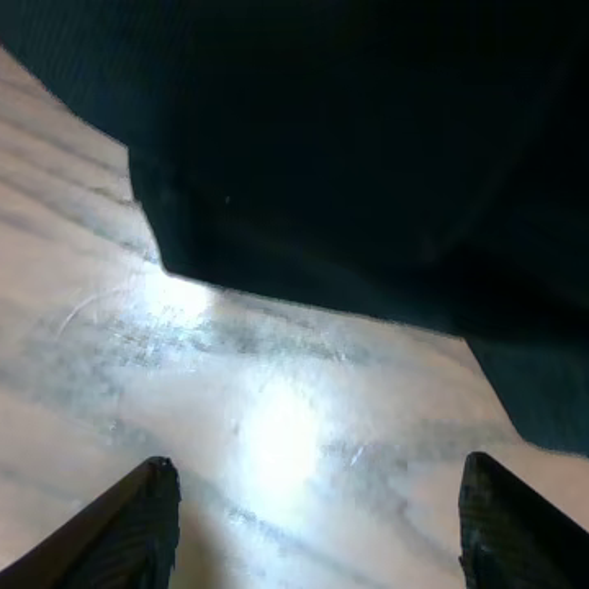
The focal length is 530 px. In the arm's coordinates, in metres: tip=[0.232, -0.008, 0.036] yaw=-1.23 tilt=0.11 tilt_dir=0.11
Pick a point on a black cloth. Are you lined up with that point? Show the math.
Black cloth: at (516, 174)
Going straight down, the gripper lands at: (299, 361)
Error right in the image ≈ 0.047 m
Error up in the image ≈ 0.050 m
Image right, in the arm's axes = (cos(yaw), sin(yaw)) = (cos(-1.23), sin(-1.23)) = (0.334, -0.942)
Image up, in the arm's axes = (-sin(yaw), cos(yaw)) = (0.942, 0.334)
Move = error right * image right + error up * image up = 0.047 * (0.334, -0.942) + 0.050 * (0.942, 0.334) = (0.063, -0.028) m
New position = tip + move = (0.232, -0.008) + (0.063, -0.028) = (0.295, -0.036) m
Length of the move = sqrt(0.063^2 + (-0.028)^2) = 0.069 m
Lined up (within 0.02 m)? 0.069 >= 0.02, so no
